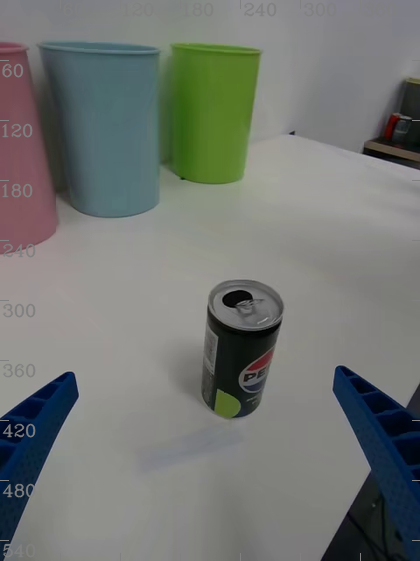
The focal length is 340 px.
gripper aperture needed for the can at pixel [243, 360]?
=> 5.0 cm
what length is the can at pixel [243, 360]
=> 11.0 cm
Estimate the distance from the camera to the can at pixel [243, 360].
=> 23.4 cm
